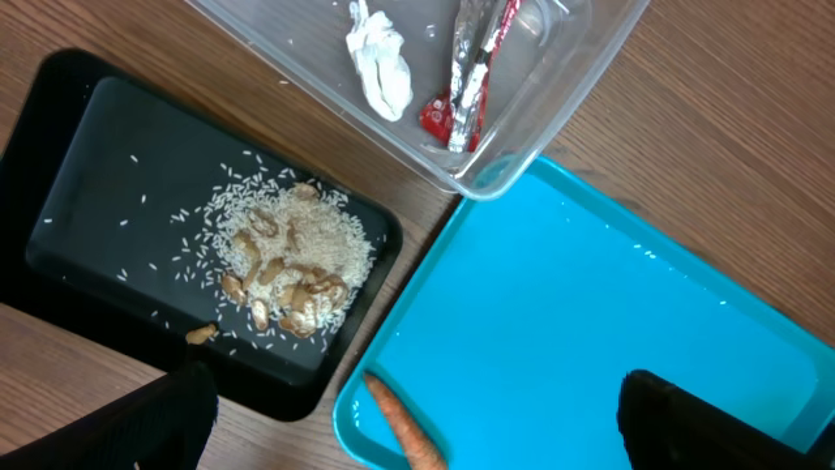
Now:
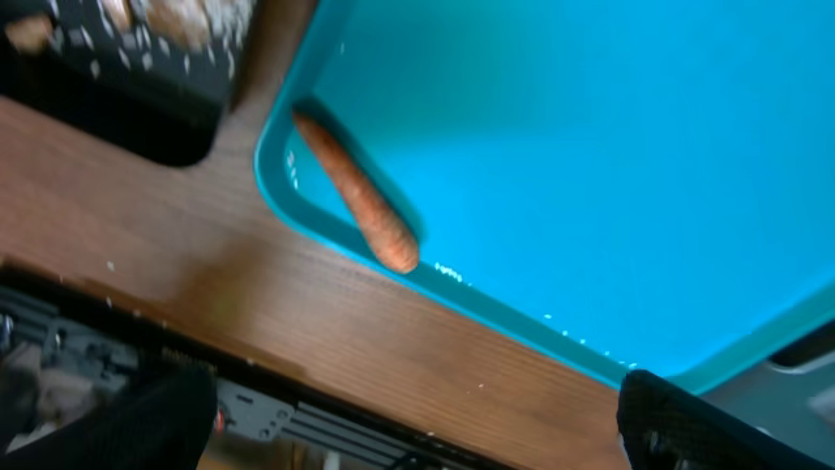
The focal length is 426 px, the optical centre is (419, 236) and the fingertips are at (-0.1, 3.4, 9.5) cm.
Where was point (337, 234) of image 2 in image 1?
[386, 461]
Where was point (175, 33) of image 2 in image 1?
[293, 330]
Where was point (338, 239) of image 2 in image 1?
[388, 466]
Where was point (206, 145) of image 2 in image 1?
[313, 406]
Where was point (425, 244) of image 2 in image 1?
[452, 465]
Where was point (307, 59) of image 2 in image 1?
[378, 341]
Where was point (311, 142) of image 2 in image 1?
[375, 395]
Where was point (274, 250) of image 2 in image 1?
out of view
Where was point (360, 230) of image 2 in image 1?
[407, 457]
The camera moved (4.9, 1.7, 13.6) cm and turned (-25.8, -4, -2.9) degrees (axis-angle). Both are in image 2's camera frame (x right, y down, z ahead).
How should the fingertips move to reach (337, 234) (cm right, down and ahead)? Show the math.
Same point in image 1: (386, 461)
Lens distortion: small
Corrected for the turn = (386, 461) rotated by (25.8, 4, 2.9) degrees = (413, 250)
Parallax in x = 413 - 337 = 76 px
Pixels from centre = 413 - 419 = -6 px
Depth = (focal length × move right - pixels from centre × move ahead) / parallax = (426 × 4.9 - (-6) × 13.6) / 76 = (2087.4 - (-81.6)) / 76 = 2169 / 76 = 28.5 cm
Right of the camera = (x - centre x) × depth / focal length = (337 - 419) × 28.5 / 426 = -5.5 cm
Down from the camera = (y - centre y) × depth / focal length = (234 - 236) × 28.5 / 426 = -0.1 cm
Offset = (right, down, depth) - fingertips = (-5.5, -0.1, 28.5) - (-0.1, 3.4, 9.5) = (-5.4, -3.5, 19.0) cm
Would closing now pinch that exact spot? no
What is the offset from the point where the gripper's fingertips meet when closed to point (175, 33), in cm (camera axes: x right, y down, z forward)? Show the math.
Same point in image 1: (293, 330)
Lens distortion: small
Corrected for the turn = (293, 330) rotated by (25.8, 4, 2.9) degrees = (325, 129)
Parallax in x = 325 - 175 = 150 px
Pixels from centre = 325 - 419 = -94 px
Depth = (focal length × move right - pixels from centre × move ahead) / parallax = (426 × 4.9 - (-94) × 13.6) / 150 = (2087.4 - (-1278.4)) / 150 = 3365.8 / 150 = 22.4 cm
Right of the camera ≈ -13.0 cm
Down from the camera ≈ -10.9 cm
Offset = (right, down, depth) - fingertips = (-13.0, -10.9, 22.4) - (-0.1, 3.4, 9.5) = (-12.9, -14.3, 12.9) cm
Would closing now pinch that exact spot? no
